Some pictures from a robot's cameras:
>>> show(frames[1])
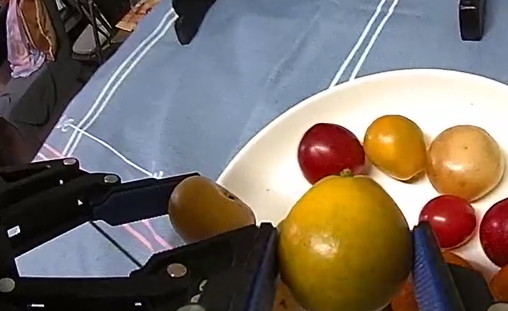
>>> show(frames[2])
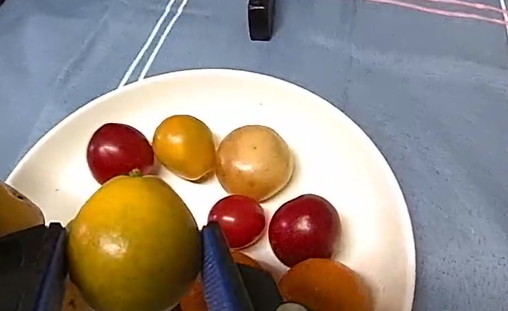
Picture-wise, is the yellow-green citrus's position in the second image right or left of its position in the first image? Left.
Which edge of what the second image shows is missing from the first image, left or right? Right.
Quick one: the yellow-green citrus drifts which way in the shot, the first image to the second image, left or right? Left.
